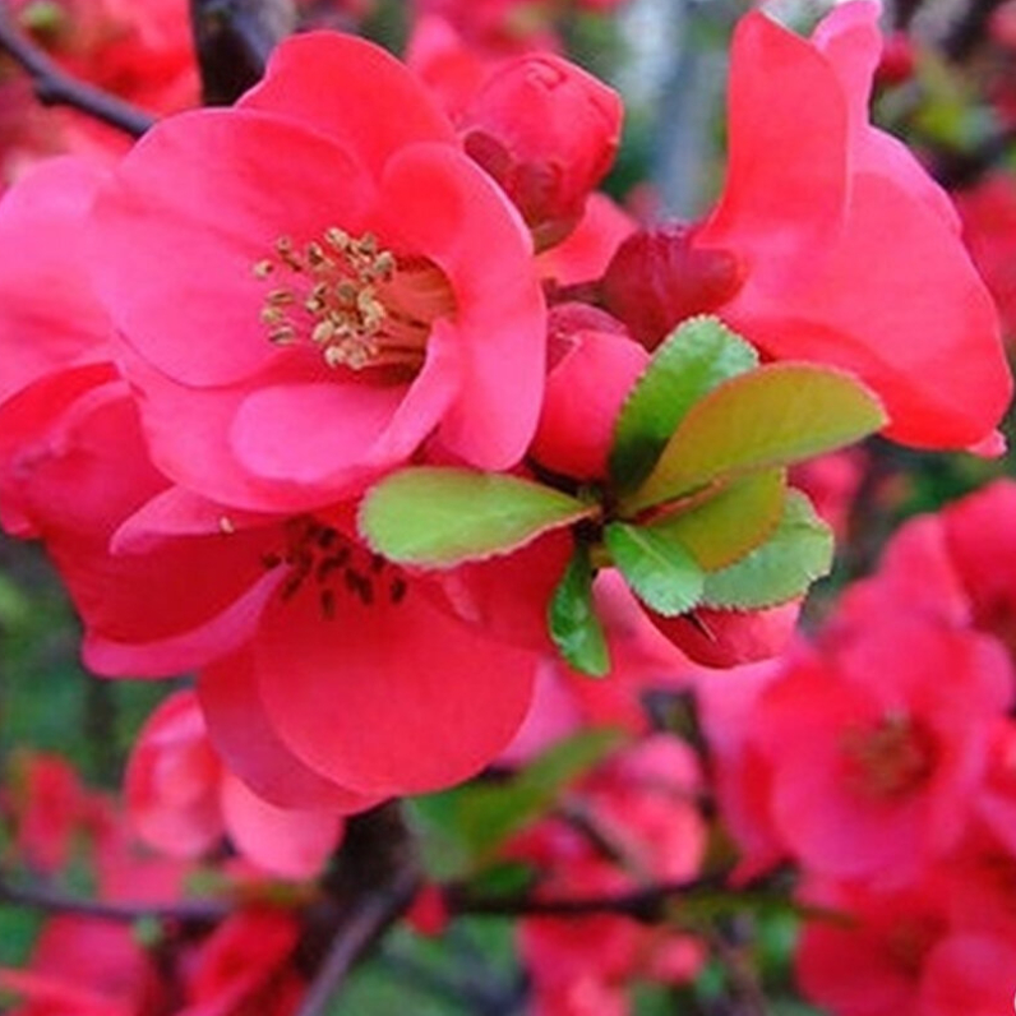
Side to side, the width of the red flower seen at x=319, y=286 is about 0.035 metres.
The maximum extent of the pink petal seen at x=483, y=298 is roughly 0.025 metres.
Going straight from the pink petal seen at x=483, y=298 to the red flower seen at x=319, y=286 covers 0.021 metres.
